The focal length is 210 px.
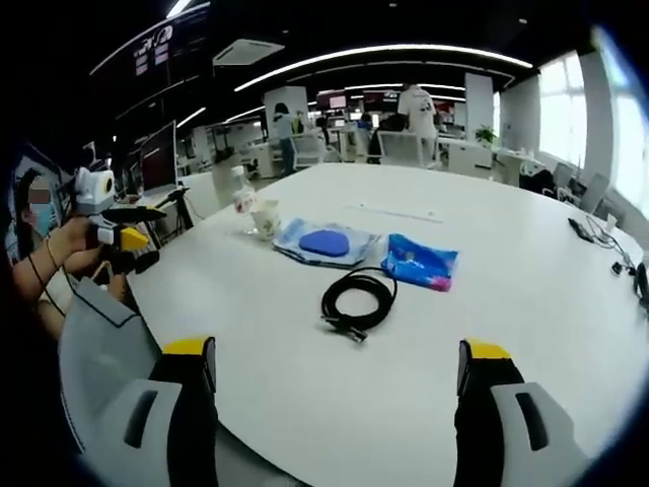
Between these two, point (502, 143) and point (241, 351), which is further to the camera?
point (502, 143)

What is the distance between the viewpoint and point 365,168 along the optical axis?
1.02m

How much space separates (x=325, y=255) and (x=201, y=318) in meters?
0.26

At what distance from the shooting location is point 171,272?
0.42m

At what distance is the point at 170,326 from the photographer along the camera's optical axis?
27.9 centimetres

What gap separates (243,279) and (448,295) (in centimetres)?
36.5

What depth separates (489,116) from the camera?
11.560 feet

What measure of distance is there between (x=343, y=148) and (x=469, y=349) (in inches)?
162.95

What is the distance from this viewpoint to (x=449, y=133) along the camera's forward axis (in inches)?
169.74

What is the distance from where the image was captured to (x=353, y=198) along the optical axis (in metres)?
0.68

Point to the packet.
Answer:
(420, 263)

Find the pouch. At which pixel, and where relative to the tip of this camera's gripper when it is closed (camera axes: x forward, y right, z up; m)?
(325,244), offset (0.311, -0.030, 0.062)

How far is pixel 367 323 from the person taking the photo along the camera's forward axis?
26.6 centimetres

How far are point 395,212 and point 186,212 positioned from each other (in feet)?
2.77

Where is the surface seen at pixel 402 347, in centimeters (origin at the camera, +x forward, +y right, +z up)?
(24.0, 8.6, -12.7)

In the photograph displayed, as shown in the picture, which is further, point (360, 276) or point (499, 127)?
point (499, 127)

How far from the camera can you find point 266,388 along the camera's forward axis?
20.4cm

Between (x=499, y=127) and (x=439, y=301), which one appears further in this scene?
(x=499, y=127)

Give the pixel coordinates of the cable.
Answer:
(356, 296)

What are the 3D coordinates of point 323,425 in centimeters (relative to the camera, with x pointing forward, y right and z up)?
(16.5, -1.1, -18.5)

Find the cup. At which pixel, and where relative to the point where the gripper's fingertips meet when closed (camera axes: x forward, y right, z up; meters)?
[266,218], offset (0.331, -0.164, 0.119)
